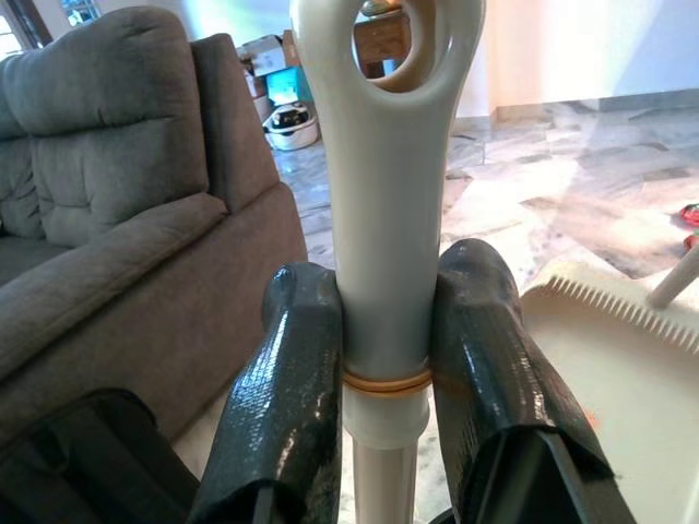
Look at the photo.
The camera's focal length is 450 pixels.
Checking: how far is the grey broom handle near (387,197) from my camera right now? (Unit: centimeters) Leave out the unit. 7.2
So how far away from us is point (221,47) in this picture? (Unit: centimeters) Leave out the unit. 94.6
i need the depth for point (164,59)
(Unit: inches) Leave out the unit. 33.8
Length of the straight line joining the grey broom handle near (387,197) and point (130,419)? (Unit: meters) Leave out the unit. 0.900
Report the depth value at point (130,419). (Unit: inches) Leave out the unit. 32.0
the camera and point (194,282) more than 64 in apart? No
